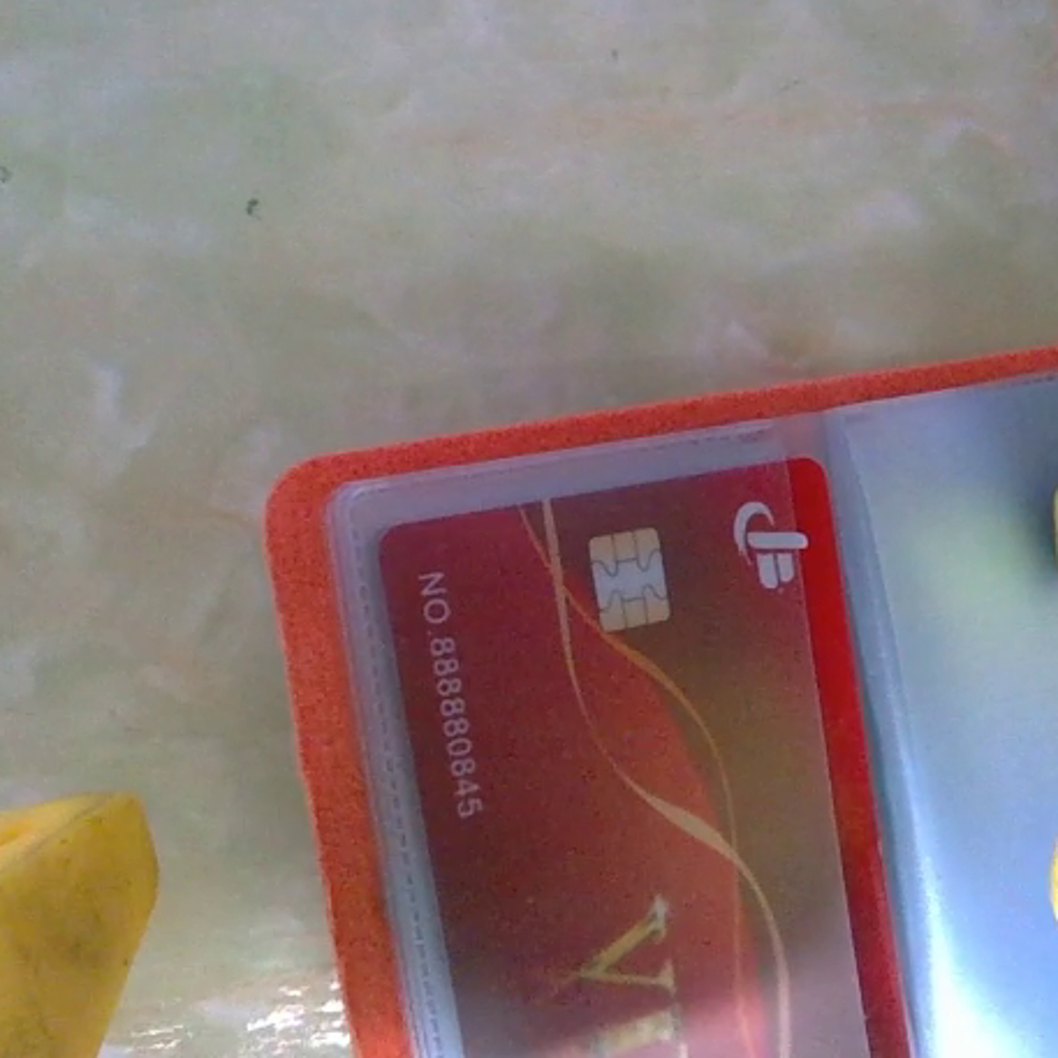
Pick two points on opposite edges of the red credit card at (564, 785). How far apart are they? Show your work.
Physical size: about 5.2 cm
Edge pixels: (421, 800), (824, 758)
Size in pixels = sqrt((824 - 421)^2 + (800 - 758)^2) = 405 px
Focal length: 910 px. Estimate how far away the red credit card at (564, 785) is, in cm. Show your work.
Distance = focal length * physical size / size in pixels = 910 * 5.2 / 405 = 11.7 cm
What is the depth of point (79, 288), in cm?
11.0
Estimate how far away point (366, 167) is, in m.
0.115
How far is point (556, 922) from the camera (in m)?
0.112
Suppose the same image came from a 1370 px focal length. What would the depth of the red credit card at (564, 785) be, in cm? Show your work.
Distance = focal length * physical size / size in pixels = 1370 * 5.2 / 405 = 17.6 cm
